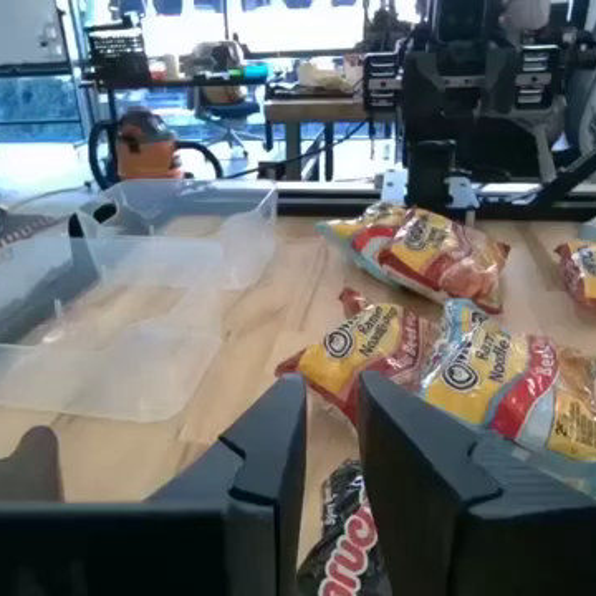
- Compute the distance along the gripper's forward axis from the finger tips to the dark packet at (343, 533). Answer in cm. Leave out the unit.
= 7.3
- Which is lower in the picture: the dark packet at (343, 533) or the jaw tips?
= the dark packet at (343, 533)
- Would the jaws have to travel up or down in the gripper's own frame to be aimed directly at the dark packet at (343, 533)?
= down
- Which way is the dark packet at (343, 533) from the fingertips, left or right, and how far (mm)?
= right: 16
